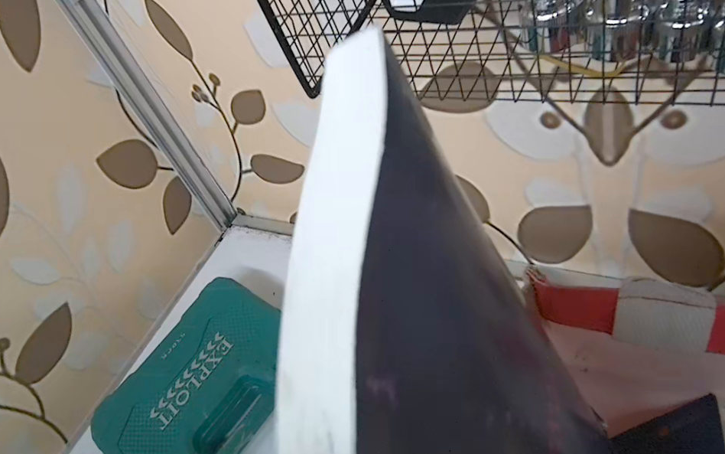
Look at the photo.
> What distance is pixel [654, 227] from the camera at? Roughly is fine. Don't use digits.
Fifty-one centimetres
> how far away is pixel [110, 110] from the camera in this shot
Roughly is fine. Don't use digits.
Seventy-three centimetres
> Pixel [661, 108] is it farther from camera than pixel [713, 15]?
Yes
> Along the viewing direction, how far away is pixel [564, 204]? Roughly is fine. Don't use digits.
Fifty-four centimetres
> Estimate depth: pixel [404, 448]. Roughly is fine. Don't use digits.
Ten centimetres
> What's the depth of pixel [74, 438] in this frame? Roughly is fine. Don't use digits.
Seventy-two centimetres
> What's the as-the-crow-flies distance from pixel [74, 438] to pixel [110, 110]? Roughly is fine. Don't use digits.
Forty-seven centimetres
